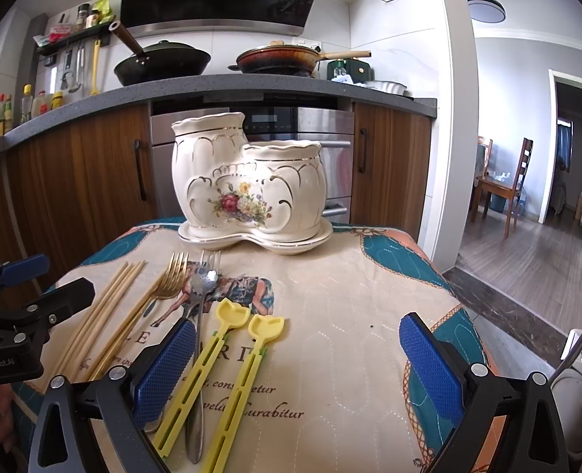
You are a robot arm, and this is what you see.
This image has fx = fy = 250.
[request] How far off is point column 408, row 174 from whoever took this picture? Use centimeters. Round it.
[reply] 92 centimeters
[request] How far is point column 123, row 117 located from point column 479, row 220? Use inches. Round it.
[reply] 104 inches
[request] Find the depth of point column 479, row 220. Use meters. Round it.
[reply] 1.91 meters
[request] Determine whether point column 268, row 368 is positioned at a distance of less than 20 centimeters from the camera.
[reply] Yes
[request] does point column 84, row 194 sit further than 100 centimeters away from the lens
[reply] No
